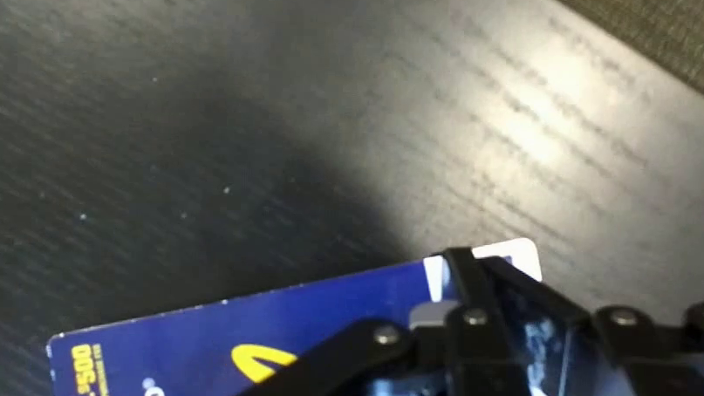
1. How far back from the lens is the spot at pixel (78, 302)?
Approx. 0.178 m
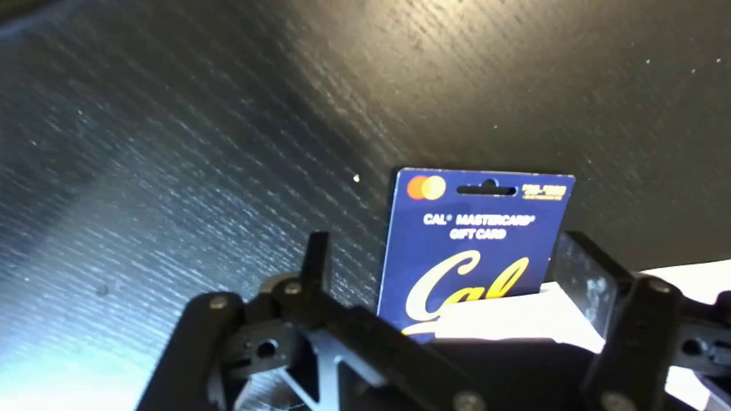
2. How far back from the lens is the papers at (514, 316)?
Approx. 0.241 m
